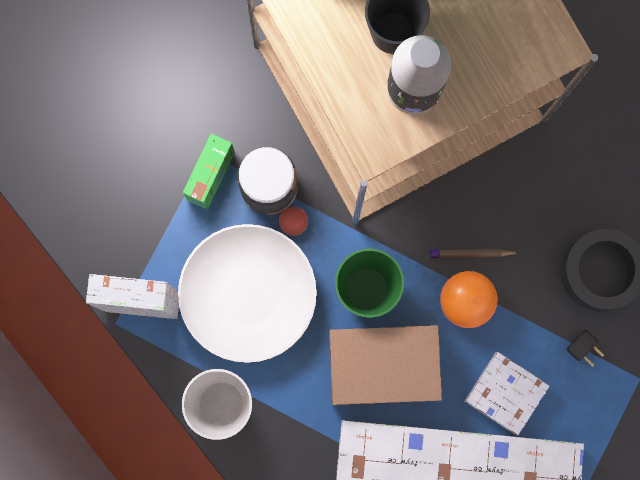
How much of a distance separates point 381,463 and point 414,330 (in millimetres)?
180

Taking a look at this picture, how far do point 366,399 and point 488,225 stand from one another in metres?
0.305

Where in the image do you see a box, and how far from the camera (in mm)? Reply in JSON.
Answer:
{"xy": [385, 365], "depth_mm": 1916}

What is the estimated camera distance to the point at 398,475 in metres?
1.926

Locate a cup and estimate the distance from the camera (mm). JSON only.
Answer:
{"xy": [395, 21], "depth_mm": 1664}

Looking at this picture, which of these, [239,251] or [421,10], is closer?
[421,10]

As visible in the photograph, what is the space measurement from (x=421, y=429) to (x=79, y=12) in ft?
2.446

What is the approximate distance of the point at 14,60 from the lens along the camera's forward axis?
204.2 centimetres

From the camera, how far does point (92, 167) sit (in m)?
2.026

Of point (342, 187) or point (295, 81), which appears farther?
point (342, 187)

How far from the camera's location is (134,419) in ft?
9.560

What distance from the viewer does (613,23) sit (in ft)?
6.729

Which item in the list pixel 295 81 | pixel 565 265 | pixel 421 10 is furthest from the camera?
pixel 565 265

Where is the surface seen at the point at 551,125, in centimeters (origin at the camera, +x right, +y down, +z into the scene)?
(32.1, -15.9, 203.5)

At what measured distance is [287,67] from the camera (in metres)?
1.847

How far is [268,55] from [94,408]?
112.7 cm

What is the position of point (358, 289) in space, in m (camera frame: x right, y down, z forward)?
(0.053, 0.068, 2.004)

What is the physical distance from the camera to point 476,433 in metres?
1.933

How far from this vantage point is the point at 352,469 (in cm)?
192.7
